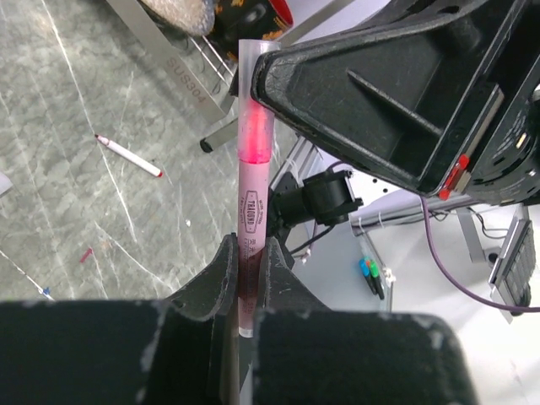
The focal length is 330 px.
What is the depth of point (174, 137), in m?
0.451
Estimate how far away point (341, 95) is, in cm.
11.5
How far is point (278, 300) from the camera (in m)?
0.078
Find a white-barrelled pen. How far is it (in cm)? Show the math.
Location: (128, 155)
Endpoints: (95, 135), (161, 175)
Size in the image = √((161 − 95)² + (175 − 135)²) = 77 px
Physical size ≈ 8.5 cm
Depth = focal length × physical size / size in the image = 330 × 8.5 / 77 = 36.4 cm
